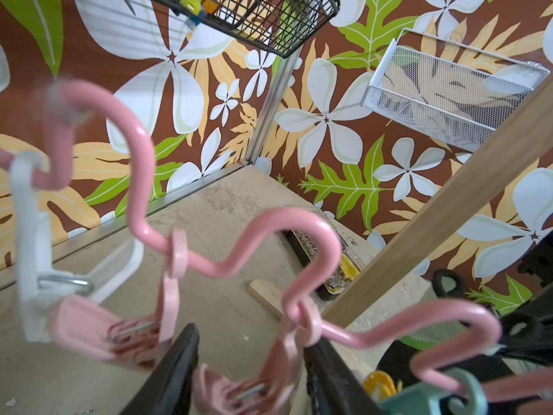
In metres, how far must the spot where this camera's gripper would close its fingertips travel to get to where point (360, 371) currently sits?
0.297

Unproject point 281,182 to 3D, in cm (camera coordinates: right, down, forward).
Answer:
(1.2, -7.6, 74.9)

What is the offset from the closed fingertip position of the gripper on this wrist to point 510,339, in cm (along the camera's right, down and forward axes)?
(15.2, 2.7, 6.3)

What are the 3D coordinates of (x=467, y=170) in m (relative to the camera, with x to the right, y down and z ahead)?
(0.144, -0.027, 0.192)

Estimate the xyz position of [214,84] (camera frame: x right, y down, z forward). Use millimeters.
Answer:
(-113, -207, 407)

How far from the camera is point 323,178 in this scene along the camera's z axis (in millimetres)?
692

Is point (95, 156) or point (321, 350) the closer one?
point (321, 350)

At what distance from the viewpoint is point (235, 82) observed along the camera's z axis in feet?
1.518

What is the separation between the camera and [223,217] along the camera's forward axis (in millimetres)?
440

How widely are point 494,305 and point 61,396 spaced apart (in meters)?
0.863

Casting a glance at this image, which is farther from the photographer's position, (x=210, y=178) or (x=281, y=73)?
(x=281, y=73)

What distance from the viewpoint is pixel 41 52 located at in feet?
0.579

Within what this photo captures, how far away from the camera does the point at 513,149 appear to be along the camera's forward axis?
17.7 centimetres

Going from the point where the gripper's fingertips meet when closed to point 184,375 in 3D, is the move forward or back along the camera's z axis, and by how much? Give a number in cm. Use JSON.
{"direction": "back", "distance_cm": 2.4}

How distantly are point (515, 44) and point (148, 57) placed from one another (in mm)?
630

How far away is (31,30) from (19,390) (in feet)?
0.894

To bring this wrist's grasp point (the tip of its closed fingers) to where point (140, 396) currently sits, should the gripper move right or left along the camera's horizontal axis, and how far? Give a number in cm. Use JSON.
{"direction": "left", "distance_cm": 2.6}

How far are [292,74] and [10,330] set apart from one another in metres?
0.679

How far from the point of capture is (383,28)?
523 millimetres

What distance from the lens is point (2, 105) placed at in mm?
171

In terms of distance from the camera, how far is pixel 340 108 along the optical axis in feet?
1.997

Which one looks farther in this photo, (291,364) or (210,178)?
(210,178)

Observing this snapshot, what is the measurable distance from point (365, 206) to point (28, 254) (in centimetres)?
68.8

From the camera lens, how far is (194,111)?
15.64 inches

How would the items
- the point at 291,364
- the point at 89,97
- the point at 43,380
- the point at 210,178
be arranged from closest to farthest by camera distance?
the point at 89,97 → the point at 291,364 → the point at 43,380 → the point at 210,178

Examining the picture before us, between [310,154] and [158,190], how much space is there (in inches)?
16.85

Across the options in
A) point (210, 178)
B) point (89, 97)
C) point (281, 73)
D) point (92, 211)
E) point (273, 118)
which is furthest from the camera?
point (273, 118)
